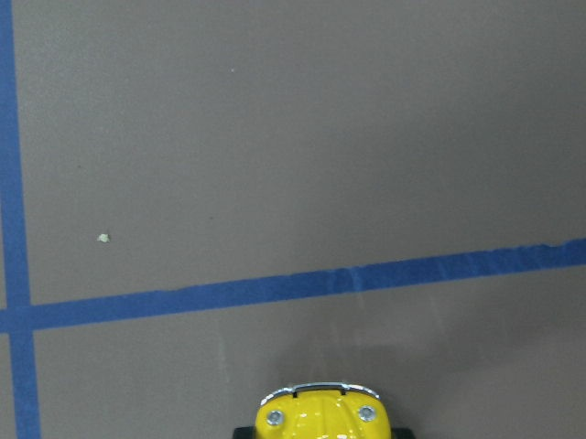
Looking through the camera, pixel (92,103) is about 184 millimetres away.
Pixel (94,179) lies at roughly 181 millimetres from the camera.
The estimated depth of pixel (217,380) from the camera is 171 millimetres.
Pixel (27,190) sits 182 millimetres from the camera.
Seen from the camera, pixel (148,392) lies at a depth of 172 millimetres.
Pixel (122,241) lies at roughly 178 millimetres from the camera.
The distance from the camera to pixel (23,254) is 180 millimetres.
